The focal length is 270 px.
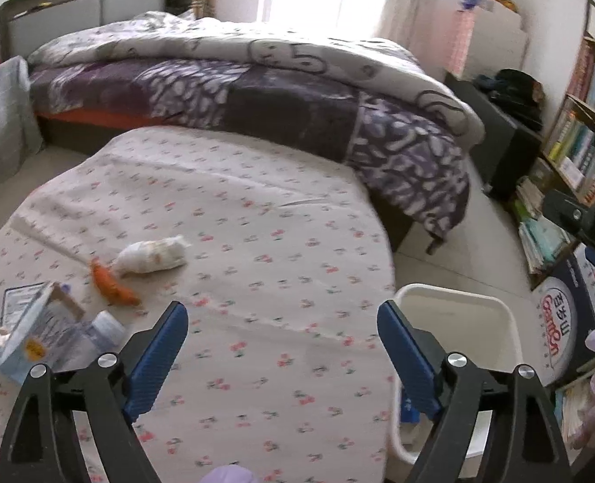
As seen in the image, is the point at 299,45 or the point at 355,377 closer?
the point at 355,377

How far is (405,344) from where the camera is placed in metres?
0.09

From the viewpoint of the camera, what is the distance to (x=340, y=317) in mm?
276

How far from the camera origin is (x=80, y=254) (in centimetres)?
26.2

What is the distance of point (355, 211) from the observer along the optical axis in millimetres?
388

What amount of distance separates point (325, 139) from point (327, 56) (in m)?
0.24

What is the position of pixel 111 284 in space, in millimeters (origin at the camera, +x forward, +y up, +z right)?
(234, -46, -192)

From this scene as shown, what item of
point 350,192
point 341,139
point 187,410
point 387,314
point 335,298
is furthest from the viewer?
point 341,139

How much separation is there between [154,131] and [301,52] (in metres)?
0.39

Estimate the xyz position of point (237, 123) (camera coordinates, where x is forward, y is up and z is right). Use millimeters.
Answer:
(518, 244, -122)

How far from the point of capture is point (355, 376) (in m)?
0.23

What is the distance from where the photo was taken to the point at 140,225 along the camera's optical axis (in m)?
0.31

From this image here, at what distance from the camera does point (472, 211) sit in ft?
3.11

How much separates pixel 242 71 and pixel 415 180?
45.1 cm

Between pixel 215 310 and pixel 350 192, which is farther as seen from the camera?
pixel 350 192

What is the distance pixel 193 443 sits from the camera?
17.2cm

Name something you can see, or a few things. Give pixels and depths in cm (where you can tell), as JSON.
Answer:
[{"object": "floral-cloth desk", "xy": [267, 254], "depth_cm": 31.6}, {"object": "small carton", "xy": [35, 334]}, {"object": "clear bottle", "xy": [101, 334]}]

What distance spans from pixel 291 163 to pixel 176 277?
26.9 centimetres
